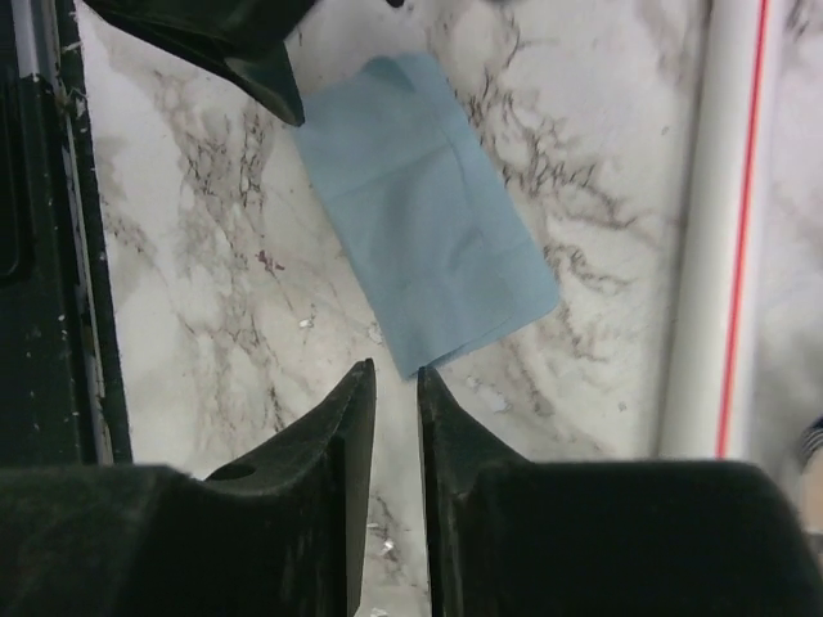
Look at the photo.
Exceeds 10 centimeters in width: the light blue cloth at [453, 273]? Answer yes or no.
No.
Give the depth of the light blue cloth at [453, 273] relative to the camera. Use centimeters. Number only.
21.0
